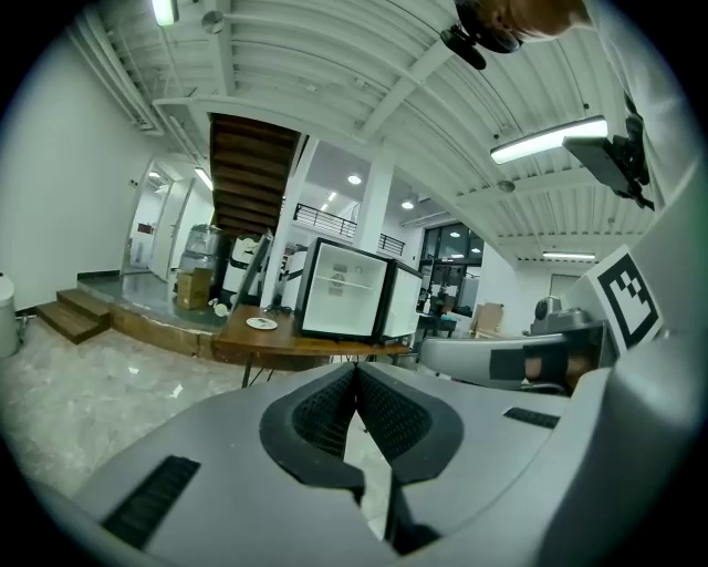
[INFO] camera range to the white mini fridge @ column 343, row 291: 46 inches
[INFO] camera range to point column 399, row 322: 43 inches
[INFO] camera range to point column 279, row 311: 48 inches
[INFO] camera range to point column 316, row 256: 34 inches
